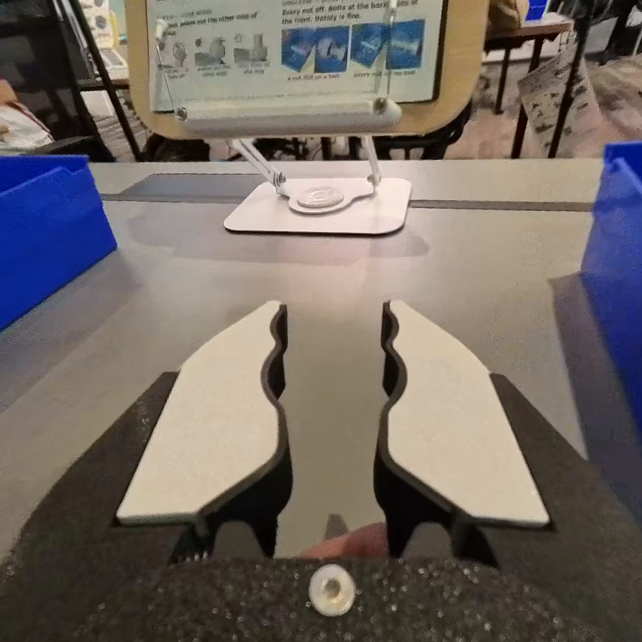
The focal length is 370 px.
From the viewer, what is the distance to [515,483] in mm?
65

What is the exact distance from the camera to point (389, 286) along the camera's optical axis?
342 mm

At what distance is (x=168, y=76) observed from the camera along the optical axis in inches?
15.18

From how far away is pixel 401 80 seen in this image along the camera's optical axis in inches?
12.66

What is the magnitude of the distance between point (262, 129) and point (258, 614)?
0.384m

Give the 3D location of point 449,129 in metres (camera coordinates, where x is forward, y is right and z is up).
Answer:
(1.672, 0.584, 0.855)

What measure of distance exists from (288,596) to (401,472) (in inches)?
1.14

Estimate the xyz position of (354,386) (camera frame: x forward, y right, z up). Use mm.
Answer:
(255, 24, -46)

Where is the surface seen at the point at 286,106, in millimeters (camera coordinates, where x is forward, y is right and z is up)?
(331, -28, 185)

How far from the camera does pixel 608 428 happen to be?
20.7 cm

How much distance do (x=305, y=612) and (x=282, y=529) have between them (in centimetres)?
15.9

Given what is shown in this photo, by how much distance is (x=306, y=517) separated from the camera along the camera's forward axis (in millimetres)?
191

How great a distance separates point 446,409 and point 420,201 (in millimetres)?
441

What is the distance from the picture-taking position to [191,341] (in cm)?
31.4

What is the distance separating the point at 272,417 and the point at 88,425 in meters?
0.236

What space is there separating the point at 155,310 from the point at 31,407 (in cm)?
12.0

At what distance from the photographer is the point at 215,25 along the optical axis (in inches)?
14.21

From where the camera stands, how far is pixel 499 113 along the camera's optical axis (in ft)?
11.495
